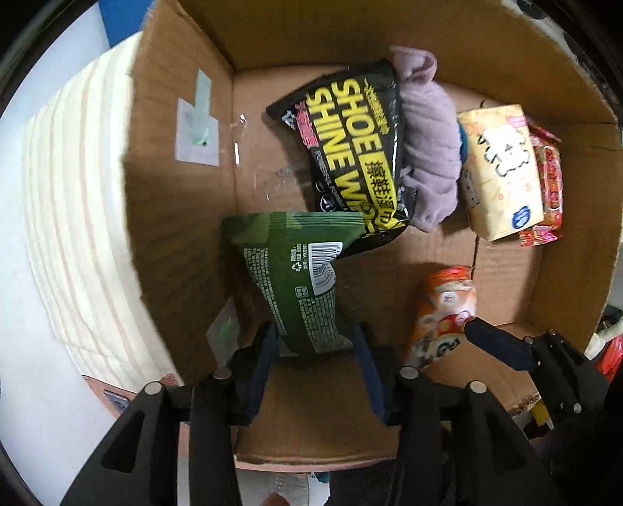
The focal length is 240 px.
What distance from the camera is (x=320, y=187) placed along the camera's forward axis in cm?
11.7

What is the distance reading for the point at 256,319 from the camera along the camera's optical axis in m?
0.173

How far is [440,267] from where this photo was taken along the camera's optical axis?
16.7 centimetres

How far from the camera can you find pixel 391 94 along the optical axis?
9.0cm

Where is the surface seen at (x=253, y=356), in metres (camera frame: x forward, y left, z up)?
(0.089, 0.025, -0.037)

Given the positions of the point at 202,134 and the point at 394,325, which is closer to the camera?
the point at 202,134

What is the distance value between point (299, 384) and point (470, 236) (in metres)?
0.176

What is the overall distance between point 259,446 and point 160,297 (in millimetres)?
104

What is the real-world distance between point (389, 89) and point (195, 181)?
0.105 metres

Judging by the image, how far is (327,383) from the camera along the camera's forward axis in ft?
0.518

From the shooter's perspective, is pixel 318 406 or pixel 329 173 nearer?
pixel 329 173

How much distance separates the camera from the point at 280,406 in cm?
13.8

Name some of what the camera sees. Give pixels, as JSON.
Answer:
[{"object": "crinkly green pouch", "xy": [300, 272]}]

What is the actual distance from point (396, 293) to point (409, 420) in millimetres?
127

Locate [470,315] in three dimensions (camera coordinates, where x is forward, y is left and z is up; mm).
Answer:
(131, -104, -34)

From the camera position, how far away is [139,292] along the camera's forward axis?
0.216 ft

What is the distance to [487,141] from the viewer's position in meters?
0.094

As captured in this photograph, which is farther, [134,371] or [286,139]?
[134,371]
